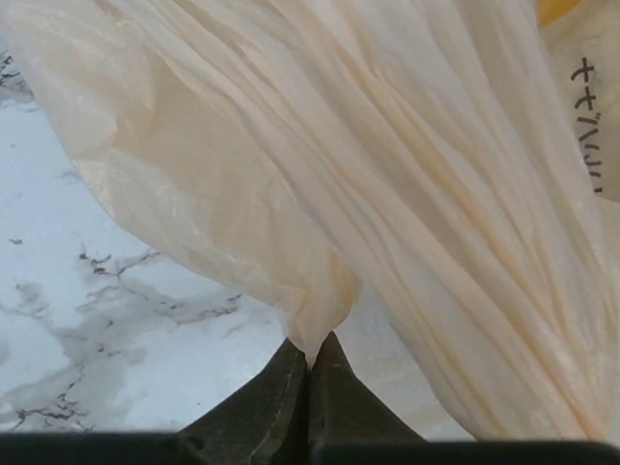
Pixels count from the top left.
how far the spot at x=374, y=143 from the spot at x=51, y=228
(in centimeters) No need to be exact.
About 19 cm.
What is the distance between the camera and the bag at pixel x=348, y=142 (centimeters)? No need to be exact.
15 cm.
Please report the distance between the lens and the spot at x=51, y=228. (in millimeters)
Depth: 270 mm.
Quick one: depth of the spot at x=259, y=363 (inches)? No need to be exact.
It's about 11 in away.
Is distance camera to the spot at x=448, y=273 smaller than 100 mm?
Nope
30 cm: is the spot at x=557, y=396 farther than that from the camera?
Nope
